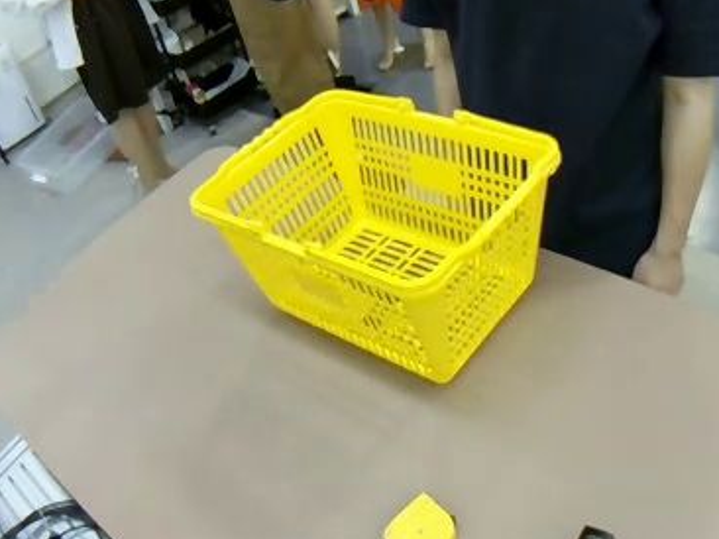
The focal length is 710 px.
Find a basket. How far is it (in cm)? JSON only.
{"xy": [384, 221], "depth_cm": 94.8}
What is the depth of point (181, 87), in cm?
300.0
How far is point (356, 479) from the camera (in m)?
0.716
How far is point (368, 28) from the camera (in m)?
3.555
